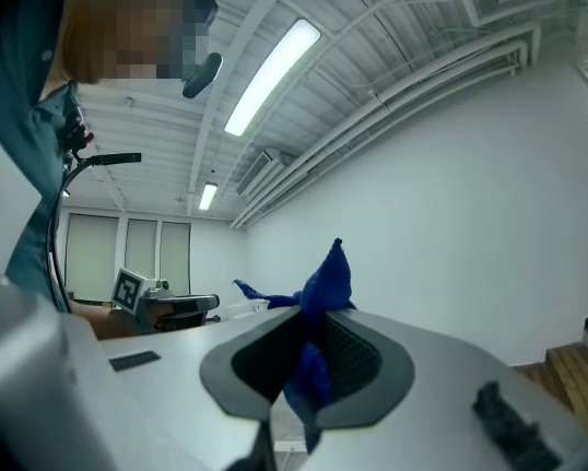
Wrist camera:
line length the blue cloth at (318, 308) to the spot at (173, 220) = 15.2 feet.
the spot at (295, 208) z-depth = 8.8 feet.
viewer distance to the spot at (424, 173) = 3.8 feet.
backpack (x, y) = Not in frame.
